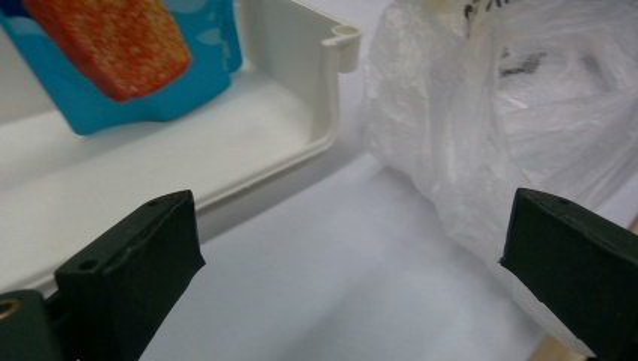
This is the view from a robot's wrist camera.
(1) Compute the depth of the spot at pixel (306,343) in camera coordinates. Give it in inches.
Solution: ~6.0 in
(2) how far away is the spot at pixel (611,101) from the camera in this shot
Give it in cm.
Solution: ~28.5 cm
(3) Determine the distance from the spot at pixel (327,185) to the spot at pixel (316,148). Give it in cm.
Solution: ~2.7 cm
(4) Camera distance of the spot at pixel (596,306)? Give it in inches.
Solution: ~2.6 in
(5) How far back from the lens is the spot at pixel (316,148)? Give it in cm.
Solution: ~21.0 cm
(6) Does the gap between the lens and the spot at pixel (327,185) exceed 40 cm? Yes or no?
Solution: no
